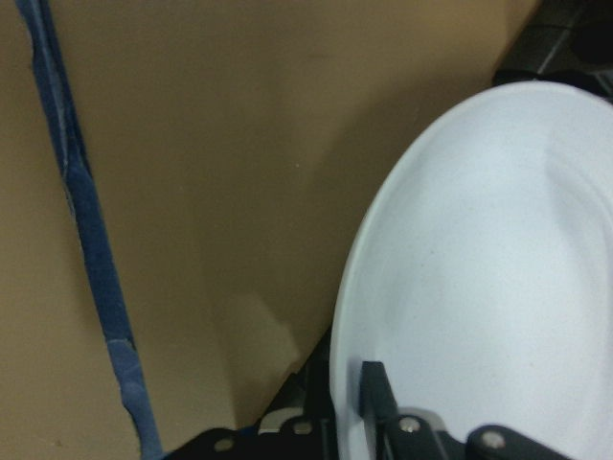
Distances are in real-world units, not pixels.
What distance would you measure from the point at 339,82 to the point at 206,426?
0.15 metres

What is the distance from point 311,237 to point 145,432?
104 mm

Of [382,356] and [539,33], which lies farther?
[539,33]

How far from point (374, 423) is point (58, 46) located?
156 mm

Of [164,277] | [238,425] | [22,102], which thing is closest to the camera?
[22,102]

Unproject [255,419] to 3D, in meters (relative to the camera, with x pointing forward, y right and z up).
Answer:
(0.193, -0.023, -0.082)

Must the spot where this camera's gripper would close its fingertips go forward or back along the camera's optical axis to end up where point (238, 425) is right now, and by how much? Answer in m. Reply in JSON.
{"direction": "forward", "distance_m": 0.031}

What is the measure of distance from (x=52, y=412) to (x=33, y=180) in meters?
0.09

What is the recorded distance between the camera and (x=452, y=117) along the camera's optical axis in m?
0.15

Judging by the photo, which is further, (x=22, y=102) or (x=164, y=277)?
(x=164, y=277)

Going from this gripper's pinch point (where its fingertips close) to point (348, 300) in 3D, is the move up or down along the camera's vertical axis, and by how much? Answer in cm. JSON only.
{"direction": "up", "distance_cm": 3.7}

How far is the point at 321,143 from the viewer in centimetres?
18.0

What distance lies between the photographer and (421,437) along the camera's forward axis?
0.356ft

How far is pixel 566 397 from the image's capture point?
20.4 centimetres

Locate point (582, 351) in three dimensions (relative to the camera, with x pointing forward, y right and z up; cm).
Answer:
(20.9, 12.9, -5.6)

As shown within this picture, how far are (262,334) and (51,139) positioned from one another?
108 mm

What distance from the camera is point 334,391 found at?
0.13 meters

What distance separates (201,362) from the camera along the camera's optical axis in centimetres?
18.1

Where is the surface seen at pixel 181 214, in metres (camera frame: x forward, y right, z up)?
(0.169, -0.048, 0.007)

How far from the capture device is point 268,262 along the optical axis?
0.18 metres

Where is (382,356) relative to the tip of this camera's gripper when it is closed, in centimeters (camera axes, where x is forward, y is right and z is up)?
(0.5, 1.5, 1.1)

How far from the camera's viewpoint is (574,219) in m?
0.20

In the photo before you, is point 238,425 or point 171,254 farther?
point 238,425

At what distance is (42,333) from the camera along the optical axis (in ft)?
0.53

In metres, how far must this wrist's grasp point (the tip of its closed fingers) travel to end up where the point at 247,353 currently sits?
0.05

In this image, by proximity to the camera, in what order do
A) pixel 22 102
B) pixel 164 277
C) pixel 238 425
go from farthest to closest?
pixel 238 425 → pixel 164 277 → pixel 22 102
